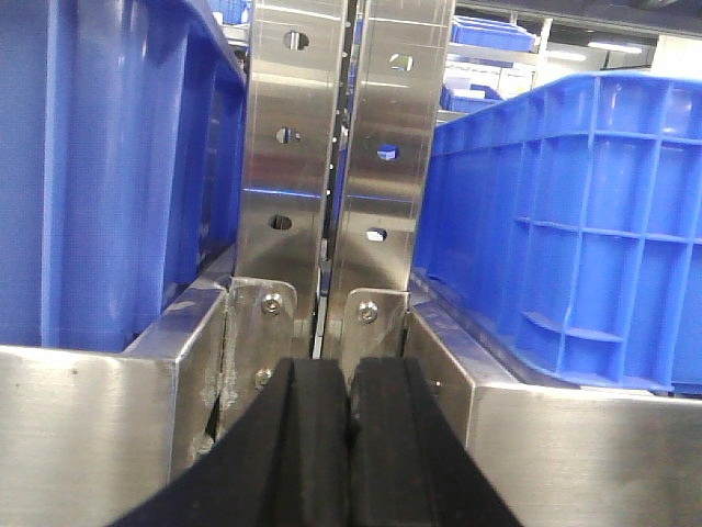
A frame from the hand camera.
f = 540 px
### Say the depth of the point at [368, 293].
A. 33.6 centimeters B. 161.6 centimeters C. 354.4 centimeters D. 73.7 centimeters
A

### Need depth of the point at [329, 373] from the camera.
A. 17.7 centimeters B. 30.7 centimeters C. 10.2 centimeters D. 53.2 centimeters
C

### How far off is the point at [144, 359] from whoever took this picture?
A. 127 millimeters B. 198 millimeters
B

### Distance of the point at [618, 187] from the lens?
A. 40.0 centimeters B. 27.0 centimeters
B

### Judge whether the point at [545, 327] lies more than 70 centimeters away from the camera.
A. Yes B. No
B

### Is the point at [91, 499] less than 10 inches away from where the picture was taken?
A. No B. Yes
B

